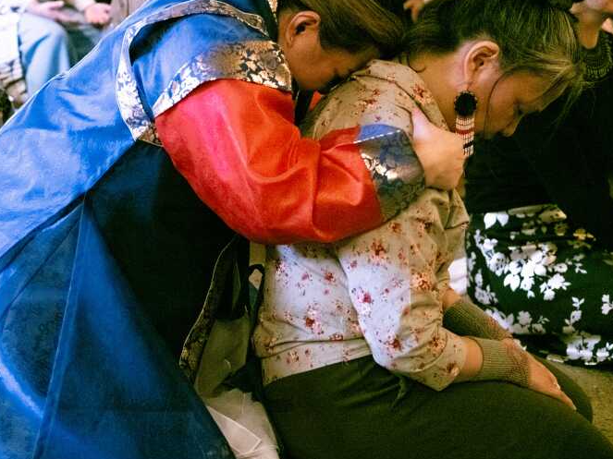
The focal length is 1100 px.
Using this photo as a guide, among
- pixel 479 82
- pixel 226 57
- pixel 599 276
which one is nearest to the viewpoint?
pixel 226 57

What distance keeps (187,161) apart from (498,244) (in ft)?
4.42

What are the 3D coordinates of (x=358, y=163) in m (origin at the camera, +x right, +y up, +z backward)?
(0.07, 0.10, -1.60)

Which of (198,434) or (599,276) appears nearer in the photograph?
(198,434)

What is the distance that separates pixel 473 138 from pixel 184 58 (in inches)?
22.5

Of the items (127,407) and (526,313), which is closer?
(127,407)

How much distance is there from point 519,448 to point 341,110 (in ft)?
2.09

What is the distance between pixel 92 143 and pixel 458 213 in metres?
0.61

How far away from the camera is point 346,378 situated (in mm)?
1799

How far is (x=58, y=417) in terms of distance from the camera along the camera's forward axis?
1.56 meters

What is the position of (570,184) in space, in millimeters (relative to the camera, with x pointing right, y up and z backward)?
(608, 105, -2571)

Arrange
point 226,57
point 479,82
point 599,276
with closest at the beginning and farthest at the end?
point 226,57, point 479,82, point 599,276

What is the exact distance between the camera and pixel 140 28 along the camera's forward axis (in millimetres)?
1602

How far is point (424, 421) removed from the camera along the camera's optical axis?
5.98ft

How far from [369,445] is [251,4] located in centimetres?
75

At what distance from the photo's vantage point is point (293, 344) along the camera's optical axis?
1831 millimetres

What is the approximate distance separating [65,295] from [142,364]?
15 cm

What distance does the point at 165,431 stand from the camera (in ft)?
5.35

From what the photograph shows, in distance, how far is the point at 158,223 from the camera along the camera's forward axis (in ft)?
5.47

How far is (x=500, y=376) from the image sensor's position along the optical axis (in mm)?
1870

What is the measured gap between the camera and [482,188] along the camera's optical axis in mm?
2811

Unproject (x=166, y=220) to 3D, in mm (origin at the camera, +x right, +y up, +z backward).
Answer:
(-214, 14, -1670)
